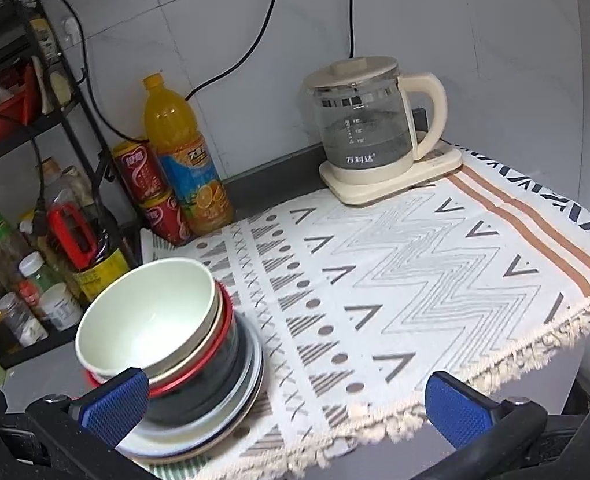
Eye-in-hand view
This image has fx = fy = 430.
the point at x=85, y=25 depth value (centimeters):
57.2
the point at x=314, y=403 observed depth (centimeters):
39.7
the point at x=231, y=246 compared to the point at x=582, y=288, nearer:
point at x=582, y=288
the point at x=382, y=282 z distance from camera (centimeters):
51.7
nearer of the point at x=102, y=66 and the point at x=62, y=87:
point at x=62, y=87
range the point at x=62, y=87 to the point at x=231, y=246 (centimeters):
36.1
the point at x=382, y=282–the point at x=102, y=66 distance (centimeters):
54.8
